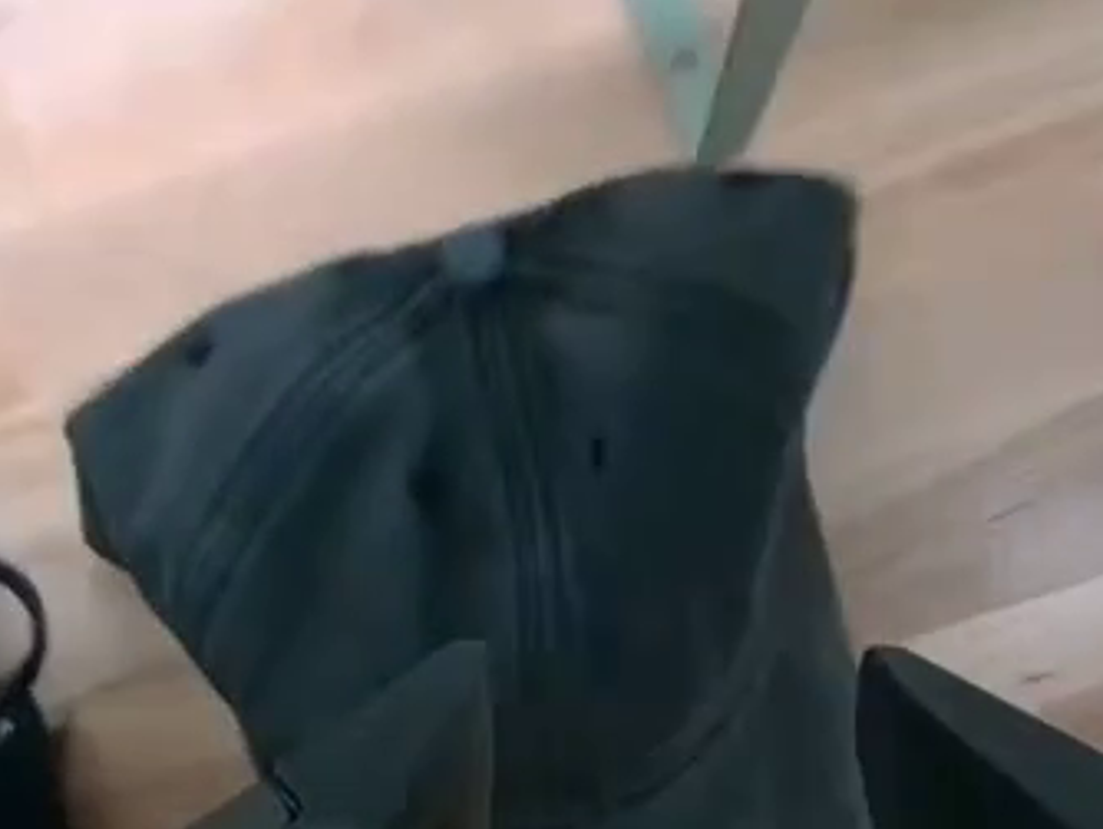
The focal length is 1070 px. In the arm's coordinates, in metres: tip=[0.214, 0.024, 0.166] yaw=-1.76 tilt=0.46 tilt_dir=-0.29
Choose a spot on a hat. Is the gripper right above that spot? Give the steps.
Hat: at (503, 540)
Going straight down, the gripper lands at: (595, 667)
Offset right in the image ≈ -0.018 m
Offset up in the image ≈ 0.027 m
Image right, in the arm's axes = (cos(yaw), sin(yaw)) = (cos(-1.76), sin(-1.76)) = (-0.188, -0.982)
Image up, in the arm's axes = (-sin(yaw), cos(yaw)) = (0.982, -0.188)
Move = offset right × image right + offset up × image up = -0.018 × (-0.188, -0.982) + 0.027 × (0.982, -0.188) = (0.030, 0.013) m
New position = tip + move = (0.214, 0.024) + (0.030, 0.013) = (0.244, 0.037) m
Length of the move = √(0.030² + 0.013²) = 0.033 m
Lined up (within 0.02 m)? 0.033 ≥ 0.02, so no
